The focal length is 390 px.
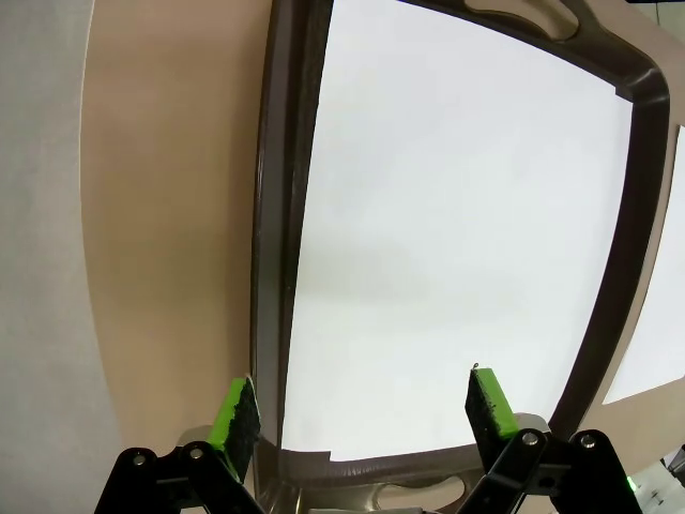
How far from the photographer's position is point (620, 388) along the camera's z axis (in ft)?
1.129

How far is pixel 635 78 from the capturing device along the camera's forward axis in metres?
0.204

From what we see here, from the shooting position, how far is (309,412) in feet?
0.846

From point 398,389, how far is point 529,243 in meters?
0.137

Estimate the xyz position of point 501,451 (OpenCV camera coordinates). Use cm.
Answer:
(4.5, 5.1, 10.0)

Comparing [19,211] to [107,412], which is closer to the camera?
[19,211]

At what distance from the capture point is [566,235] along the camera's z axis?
9.77 inches

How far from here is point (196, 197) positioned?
0.194m

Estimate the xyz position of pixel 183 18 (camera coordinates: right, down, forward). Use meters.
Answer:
(-0.087, -0.135, 0.158)

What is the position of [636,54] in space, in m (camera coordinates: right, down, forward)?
(0.206, -0.160, 0.187)

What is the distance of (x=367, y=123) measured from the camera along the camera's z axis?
0.646ft

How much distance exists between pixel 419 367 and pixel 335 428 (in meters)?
0.076

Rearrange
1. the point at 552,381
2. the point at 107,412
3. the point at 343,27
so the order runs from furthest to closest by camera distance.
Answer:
the point at 552,381, the point at 107,412, the point at 343,27

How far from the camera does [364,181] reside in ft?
0.682

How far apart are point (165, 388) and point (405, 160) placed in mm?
209

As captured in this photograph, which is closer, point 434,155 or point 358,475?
point 434,155

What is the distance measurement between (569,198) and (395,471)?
0.850 ft

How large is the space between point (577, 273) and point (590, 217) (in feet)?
0.146

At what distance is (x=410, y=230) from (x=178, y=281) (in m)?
0.139

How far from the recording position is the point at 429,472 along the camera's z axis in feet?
1.023

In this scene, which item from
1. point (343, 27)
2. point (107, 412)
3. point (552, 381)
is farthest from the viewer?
point (552, 381)

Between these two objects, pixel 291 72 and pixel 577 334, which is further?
pixel 577 334

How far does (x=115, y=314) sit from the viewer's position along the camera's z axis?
0.206m
